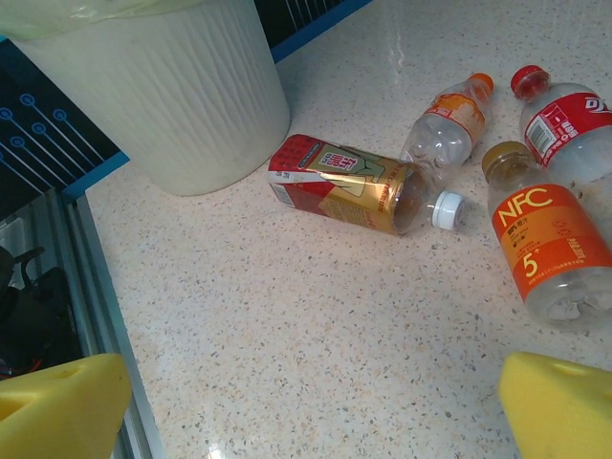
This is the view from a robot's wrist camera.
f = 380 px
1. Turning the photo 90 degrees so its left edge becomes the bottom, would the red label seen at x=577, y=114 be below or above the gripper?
above
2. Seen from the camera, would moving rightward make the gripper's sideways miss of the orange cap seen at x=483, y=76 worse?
no
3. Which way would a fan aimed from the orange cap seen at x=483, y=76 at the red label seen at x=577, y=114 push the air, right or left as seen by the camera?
right
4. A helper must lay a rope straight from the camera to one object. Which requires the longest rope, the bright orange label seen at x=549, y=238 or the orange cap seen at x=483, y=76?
the orange cap
